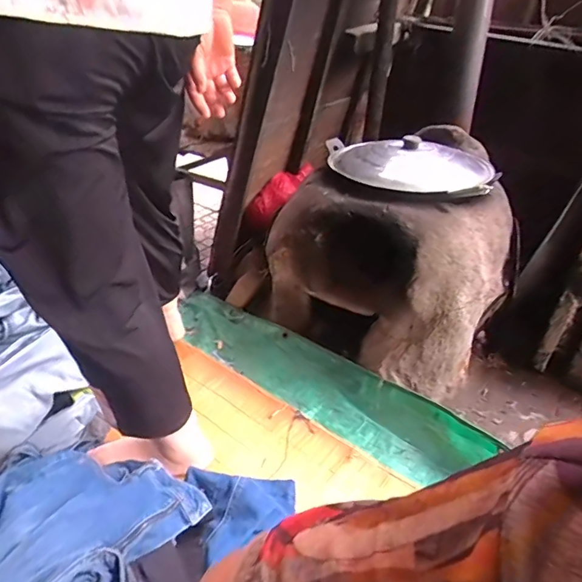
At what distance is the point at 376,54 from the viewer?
1.302 meters

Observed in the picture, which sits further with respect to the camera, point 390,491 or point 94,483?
point 390,491

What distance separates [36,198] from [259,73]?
0.667m

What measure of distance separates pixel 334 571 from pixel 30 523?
1.814ft

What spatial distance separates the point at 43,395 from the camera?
2.824 ft

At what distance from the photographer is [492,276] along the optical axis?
1.008 metres

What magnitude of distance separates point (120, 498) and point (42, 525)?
9.8cm

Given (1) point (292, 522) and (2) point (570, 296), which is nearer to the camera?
(1) point (292, 522)

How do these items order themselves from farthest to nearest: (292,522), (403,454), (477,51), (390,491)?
1. (477,51)
2. (403,454)
3. (390,491)
4. (292,522)

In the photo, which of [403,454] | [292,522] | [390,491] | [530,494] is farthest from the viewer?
[403,454]

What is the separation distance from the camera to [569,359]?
1156mm

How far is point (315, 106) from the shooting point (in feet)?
4.369

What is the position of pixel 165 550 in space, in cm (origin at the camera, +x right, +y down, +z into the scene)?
(-17.3, 35.9, 63.7)

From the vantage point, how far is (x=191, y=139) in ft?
4.354

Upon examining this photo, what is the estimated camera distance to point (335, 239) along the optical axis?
101.4cm

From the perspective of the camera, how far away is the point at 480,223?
98.8 cm

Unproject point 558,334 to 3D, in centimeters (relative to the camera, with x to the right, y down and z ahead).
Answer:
(64.2, 10.4, 110.9)

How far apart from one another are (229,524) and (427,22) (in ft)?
4.994

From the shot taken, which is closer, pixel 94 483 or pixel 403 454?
pixel 94 483

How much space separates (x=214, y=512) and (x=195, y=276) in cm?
81.1

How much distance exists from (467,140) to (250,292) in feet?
2.332

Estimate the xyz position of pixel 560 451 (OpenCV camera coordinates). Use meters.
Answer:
(0.096, 0.058, 0.165)

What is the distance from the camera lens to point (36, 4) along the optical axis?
371 millimetres
